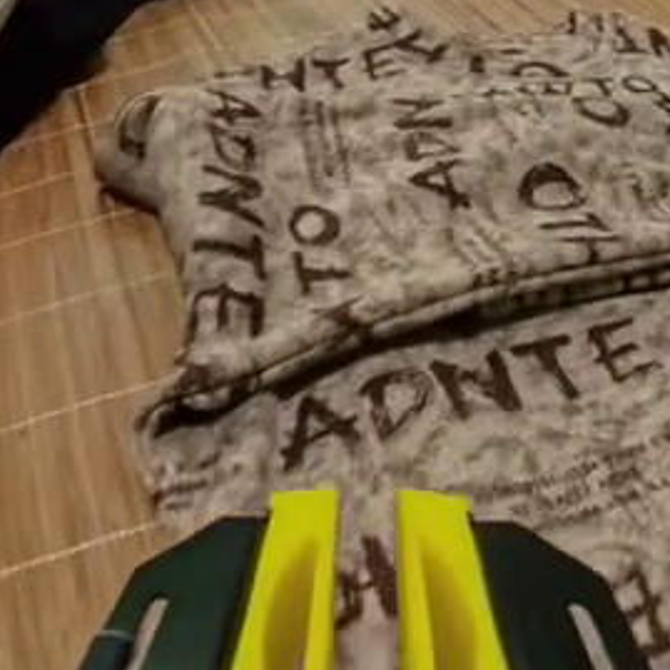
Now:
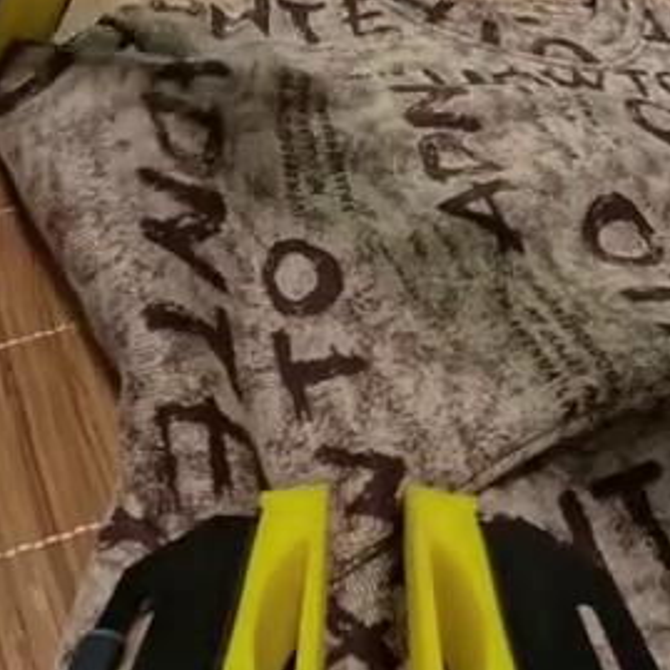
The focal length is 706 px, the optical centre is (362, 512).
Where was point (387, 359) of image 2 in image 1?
[364, 271]
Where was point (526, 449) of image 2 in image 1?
[451, 317]
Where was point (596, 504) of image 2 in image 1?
[514, 359]
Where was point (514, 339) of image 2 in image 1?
[453, 257]
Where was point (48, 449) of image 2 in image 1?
[154, 337]
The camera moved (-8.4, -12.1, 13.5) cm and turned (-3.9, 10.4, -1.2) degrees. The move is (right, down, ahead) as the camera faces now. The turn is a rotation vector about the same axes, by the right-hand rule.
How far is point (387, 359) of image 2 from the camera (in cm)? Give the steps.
Match in image 1: (364, 271)
Lens distortion: too large to triangulate
Estimated depth ~ 28.8 cm
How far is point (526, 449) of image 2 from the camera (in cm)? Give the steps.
Match in image 1: (451, 317)
Lens distortion: small
With the camera's turn undone = (451, 317) rotated by (3.9, -10.4, 1.2) degrees = (327, 266)
Shift in x = 327 - 526 = -199 px
Pixels from centre = 327 - 362 = -35 px
Depth = (focal length * move right - pixels from centre * move ahead) / shift = (706 * (-8.4) - (-35) * 13.5) / (-199) = (-5930.4 - (-472.5)) / (-199) = -5457.9 / (-199) = 27.4 cm
